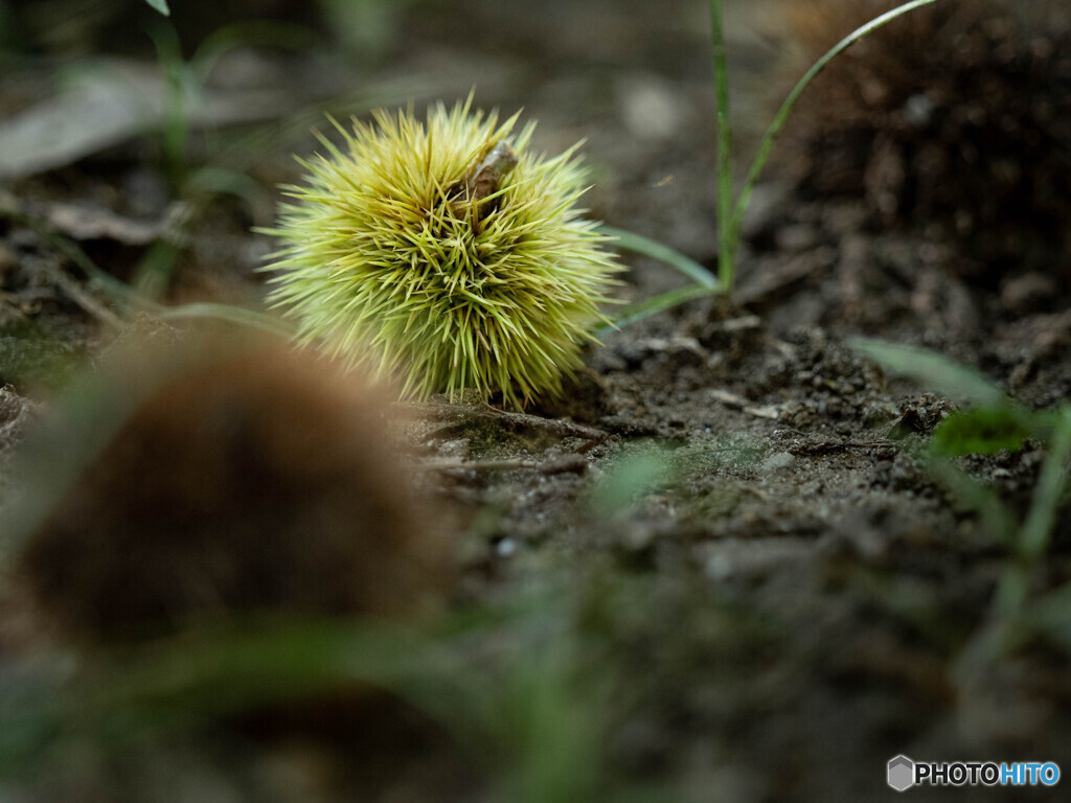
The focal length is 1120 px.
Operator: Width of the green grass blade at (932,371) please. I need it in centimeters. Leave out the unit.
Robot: 0.5
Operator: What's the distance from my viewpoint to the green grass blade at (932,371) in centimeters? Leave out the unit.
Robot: 16.7
